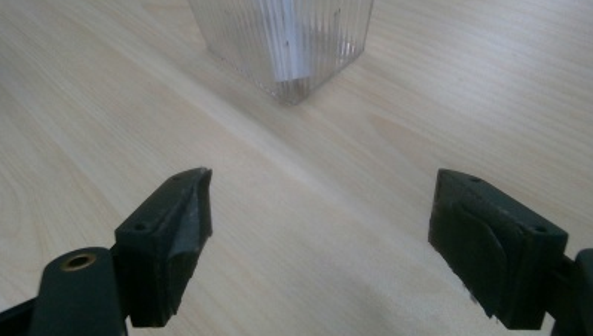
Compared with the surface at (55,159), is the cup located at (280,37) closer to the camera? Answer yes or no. yes
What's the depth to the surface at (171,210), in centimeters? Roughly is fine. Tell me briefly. The surface at (171,210) has a depth from the camera of 7 centimeters.
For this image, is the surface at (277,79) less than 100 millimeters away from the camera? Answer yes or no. no
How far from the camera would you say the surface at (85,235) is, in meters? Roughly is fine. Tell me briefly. The surface at (85,235) appears at a camera distance of 0.18 meters.
